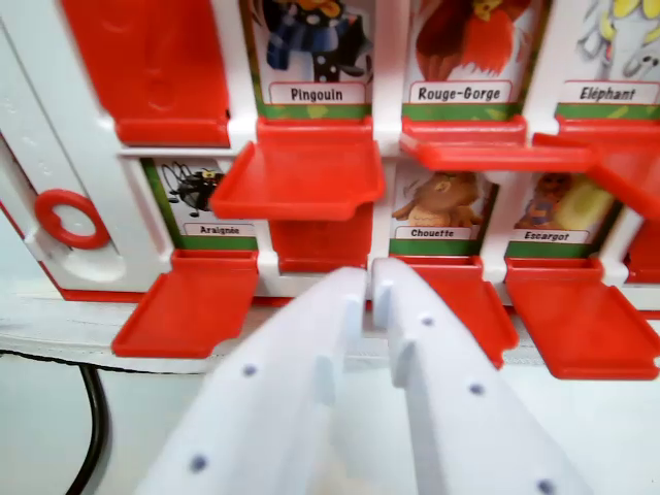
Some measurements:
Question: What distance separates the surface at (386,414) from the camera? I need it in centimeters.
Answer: 12.9 cm

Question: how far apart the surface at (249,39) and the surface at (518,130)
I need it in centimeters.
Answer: 5.9 cm

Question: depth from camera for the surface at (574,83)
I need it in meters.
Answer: 0.076 m

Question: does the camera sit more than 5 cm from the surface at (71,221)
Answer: yes

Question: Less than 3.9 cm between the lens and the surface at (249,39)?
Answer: no

